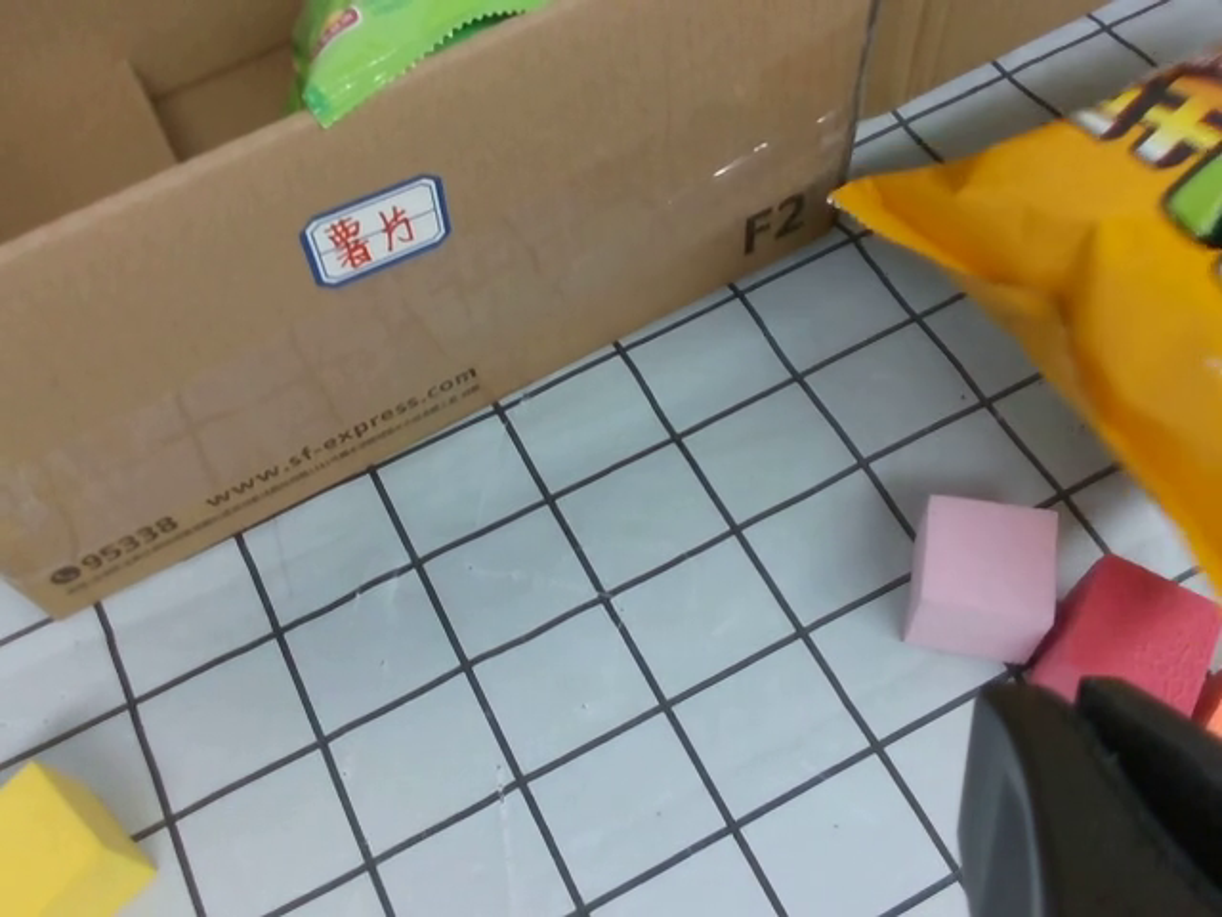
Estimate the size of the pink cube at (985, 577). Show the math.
True size ≈ 4.7 cm
Endpoints: (975, 656), (996, 505)
Size in pixels = √((996 - 975)² + (656 - 505)²) = 152 px
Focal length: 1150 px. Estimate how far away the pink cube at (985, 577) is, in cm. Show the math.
Depth = focal length × true size / size in pixels = 1150 × 4.7 / 152 = 35.6 cm
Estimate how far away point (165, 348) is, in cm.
29.7
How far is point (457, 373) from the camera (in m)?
0.379
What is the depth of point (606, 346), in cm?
42.0
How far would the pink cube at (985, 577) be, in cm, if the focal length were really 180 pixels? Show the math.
Depth = focal length × true size / size in pixels = 180 × 4.7 / 152 = 5.6 cm
